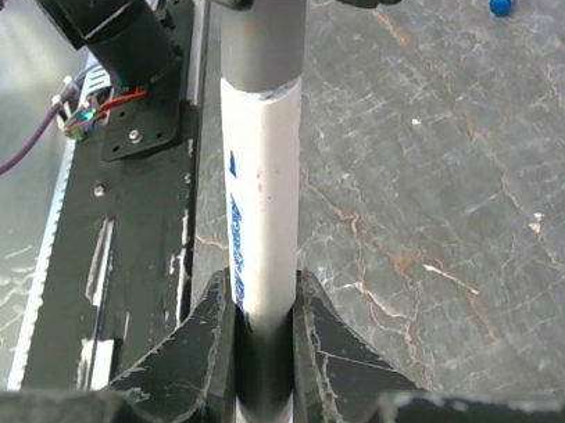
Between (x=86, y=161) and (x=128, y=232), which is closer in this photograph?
(x=128, y=232)

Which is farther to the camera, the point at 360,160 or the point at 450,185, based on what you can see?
the point at 360,160

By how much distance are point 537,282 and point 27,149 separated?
43.5 cm

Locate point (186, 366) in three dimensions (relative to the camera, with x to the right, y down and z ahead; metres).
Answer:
(-0.014, 0.022, 0.086)

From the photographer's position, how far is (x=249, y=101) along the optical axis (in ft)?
0.305

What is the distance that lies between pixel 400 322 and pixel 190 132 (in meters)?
0.237

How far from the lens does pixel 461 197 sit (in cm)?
35.0

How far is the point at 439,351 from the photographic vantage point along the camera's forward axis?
0.995 feet

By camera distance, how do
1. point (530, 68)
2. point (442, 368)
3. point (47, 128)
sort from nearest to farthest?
point (442, 368), point (530, 68), point (47, 128)

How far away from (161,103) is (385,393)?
0.445 m

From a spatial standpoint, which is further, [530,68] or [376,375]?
[530,68]

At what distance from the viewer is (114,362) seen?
0.374 meters

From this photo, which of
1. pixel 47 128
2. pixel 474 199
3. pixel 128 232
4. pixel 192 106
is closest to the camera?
pixel 474 199

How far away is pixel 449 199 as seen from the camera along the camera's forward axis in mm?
352

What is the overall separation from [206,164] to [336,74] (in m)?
0.119

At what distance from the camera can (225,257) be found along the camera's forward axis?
1.274 ft

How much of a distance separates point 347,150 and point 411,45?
10.2cm

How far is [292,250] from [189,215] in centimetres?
31.6

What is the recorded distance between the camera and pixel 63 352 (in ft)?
1.278

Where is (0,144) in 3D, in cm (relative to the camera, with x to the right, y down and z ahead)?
(-26.8, -6.3, 56.7)

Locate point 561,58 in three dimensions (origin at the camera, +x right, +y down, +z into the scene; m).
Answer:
(0.177, -0.097, 0.381)

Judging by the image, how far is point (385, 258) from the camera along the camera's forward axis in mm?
346

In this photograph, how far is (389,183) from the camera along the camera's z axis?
0.375 metres
